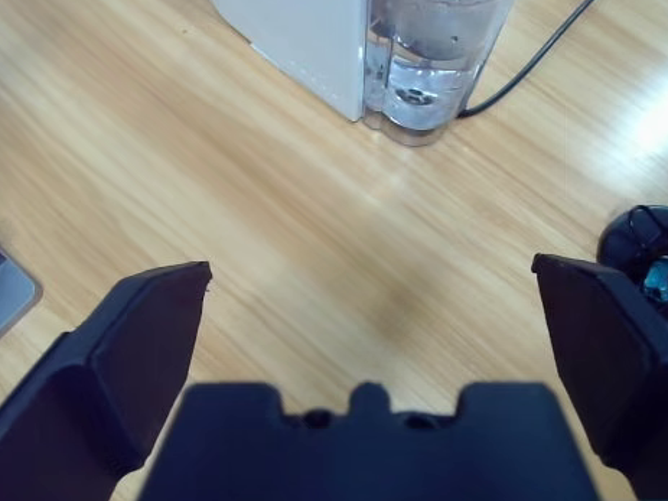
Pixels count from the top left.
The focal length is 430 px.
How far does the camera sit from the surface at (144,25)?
Its depth is about 16.9 inches.
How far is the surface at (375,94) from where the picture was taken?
Looks like 13.6 inches.
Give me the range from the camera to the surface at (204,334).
13.0 inches.
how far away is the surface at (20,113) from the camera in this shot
I'd say 15.7 inches.
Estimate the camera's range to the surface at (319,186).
That's 14.6 inches.
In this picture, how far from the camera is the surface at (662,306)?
Looks like 12.2 inches.
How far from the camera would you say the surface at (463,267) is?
About 13.5 inches.
